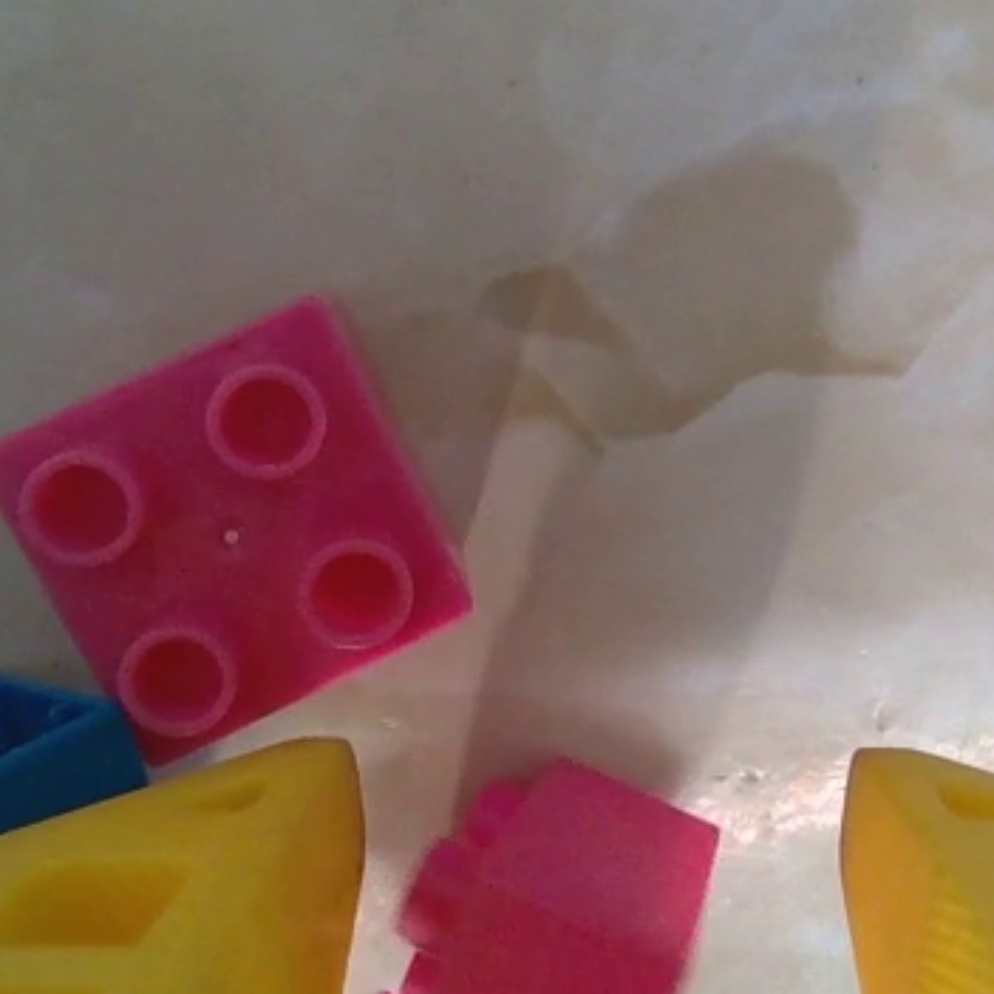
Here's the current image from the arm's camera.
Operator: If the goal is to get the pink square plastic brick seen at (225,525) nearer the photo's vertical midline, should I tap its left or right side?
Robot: Left
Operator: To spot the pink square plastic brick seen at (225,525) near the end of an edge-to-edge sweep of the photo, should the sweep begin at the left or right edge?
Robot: Right
